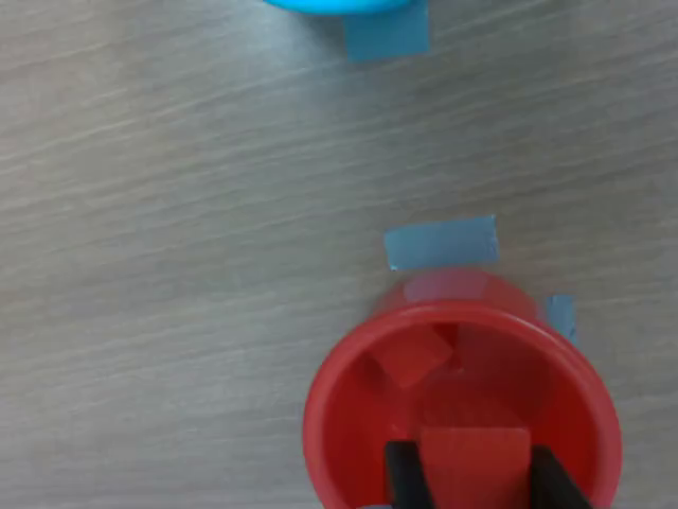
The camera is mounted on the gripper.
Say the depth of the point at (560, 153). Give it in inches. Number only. 9.5
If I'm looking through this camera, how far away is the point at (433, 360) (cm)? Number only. 23.6
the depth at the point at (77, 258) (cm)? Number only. 28.9
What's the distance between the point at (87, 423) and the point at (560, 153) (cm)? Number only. 24.3
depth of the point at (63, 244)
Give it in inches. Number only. 11.4
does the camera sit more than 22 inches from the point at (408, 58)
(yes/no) no
